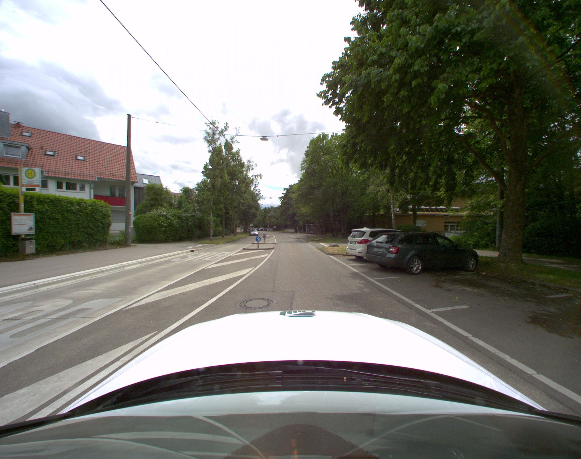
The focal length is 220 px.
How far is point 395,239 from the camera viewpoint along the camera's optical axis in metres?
7.54

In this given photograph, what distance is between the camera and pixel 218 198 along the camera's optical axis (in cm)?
2581

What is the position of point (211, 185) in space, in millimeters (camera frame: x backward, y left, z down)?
(-22297, 8527, -4314)

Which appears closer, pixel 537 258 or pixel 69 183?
pixel 537 258

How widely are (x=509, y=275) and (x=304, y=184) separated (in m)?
25.3

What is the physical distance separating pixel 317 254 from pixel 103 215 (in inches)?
539

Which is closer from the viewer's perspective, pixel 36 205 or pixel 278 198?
pixel 36 205

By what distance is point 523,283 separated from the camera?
638 cm

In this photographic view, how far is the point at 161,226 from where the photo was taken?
64.4 feet

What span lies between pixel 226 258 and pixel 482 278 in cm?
1069

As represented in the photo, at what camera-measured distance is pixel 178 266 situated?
932 cm

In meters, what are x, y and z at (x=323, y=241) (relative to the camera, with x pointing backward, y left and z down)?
(-23.51, -3.16, 1.45)

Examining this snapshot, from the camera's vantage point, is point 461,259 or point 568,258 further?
point 568,258

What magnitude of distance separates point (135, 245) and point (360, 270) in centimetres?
1676

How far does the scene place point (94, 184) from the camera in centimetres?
2320

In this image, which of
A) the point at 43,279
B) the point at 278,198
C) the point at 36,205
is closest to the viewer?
the point at 43,279

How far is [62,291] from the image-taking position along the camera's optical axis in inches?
221

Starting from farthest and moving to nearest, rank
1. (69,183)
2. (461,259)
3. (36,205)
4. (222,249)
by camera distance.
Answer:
(69,183)
(222,249)
(36,205)
(461,259)

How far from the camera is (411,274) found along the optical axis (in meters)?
7.39

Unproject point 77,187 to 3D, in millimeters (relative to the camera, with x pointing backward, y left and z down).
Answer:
(-21145, 21130, -3865)

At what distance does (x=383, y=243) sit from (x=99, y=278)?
9469mm

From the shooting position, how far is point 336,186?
24967 mm

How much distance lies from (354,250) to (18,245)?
585 inches
